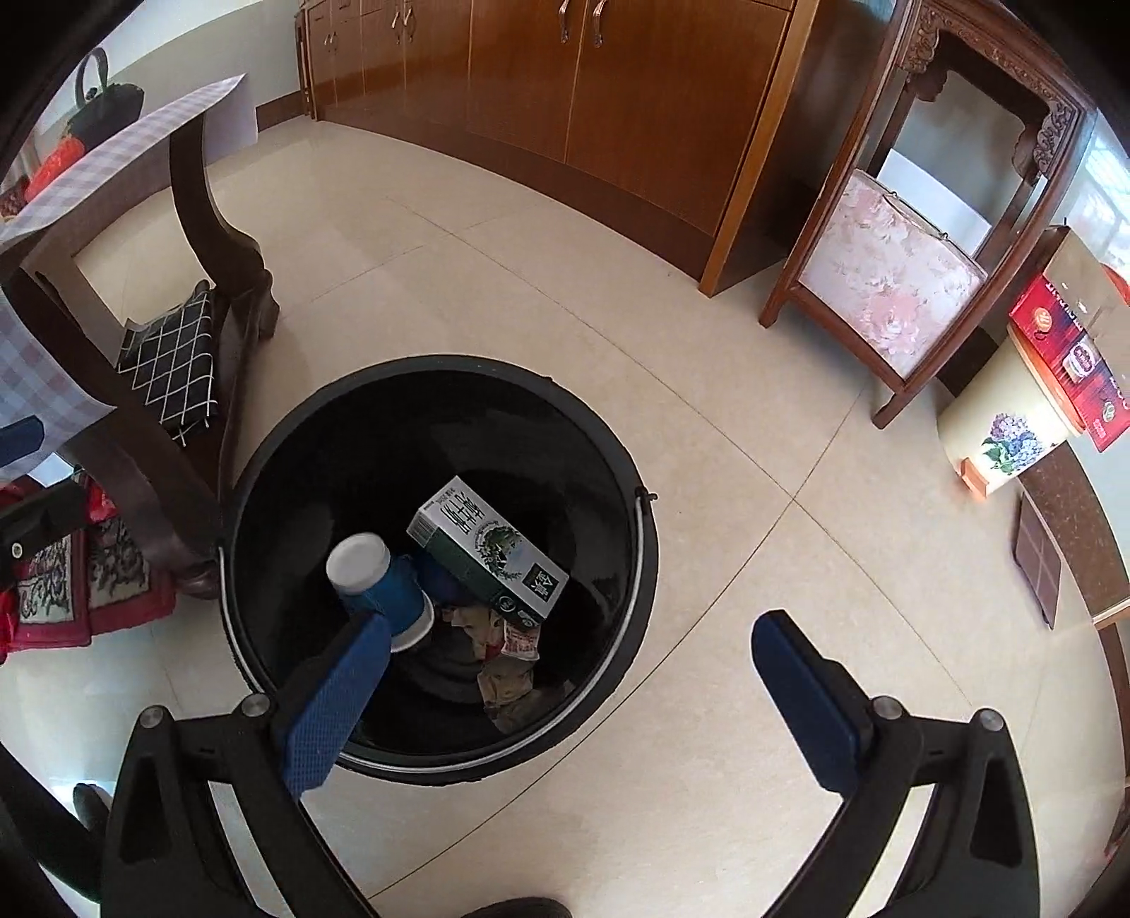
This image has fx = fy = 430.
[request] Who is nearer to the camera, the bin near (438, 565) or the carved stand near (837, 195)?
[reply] the bin
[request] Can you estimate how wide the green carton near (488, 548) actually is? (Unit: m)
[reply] 0.063 m
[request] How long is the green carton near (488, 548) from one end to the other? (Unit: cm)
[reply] 12.8 cm
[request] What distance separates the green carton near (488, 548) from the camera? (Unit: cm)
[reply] 32.8 cm
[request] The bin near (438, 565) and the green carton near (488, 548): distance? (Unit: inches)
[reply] 2.4 in
